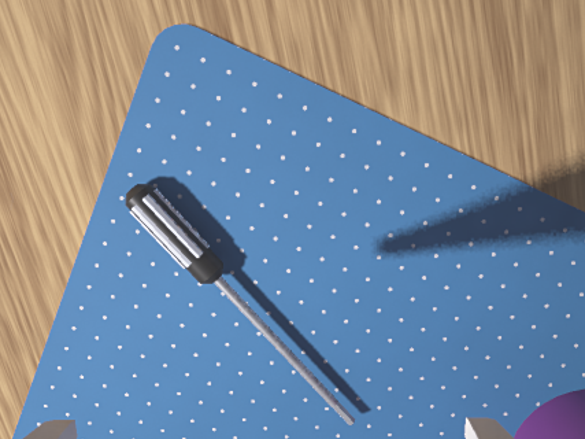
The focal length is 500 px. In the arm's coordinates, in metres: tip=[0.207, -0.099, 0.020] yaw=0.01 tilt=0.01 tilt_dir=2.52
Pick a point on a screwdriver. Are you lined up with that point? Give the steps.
Screwdriver: pixel (208, 269)
Where the gripper would land: (291, 291)
Offset right in the picture: about -0.027 m
Offset up in the picture: about 0.011 m
Picture right, in the arm's axes = (cos(yaw), sin(yaw)) = (cos(0.01), sin(0.01)) = (1.000, 0.010)
Picture up, in the arm's axes = (-sin(yaw), cos(yaw)) = (-0.010, 1.000)
Move = offset right * picture right + offset up * picture up = -0.027 * (1.000, 0.010) + 0.011 * (-0.010, 1.000) = (-0.027, 0.011) m
New position = tip + move = (0.207, -0.099) + (-0.027, 0.011) = (0.180, -0.088) m
Length of the move = sqrt((-0.027)^2 + 0.011^2) = 0.029 m
Lined up (within 0.02 m)? 0.029 >= 0.02, so no
